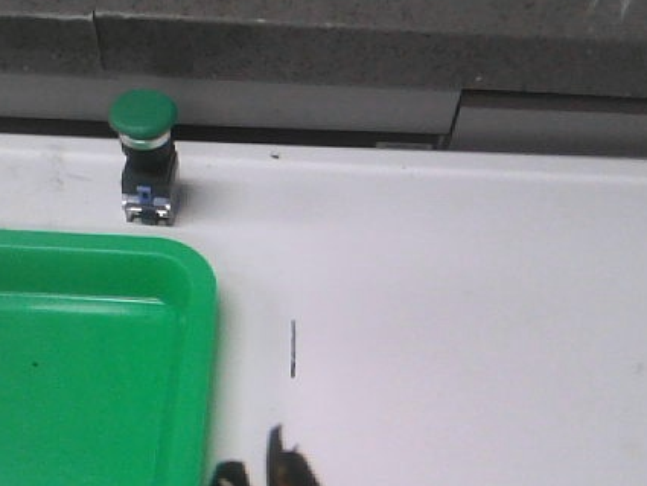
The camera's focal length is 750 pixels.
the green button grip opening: 3.5 cm
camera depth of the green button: 40.8 cm
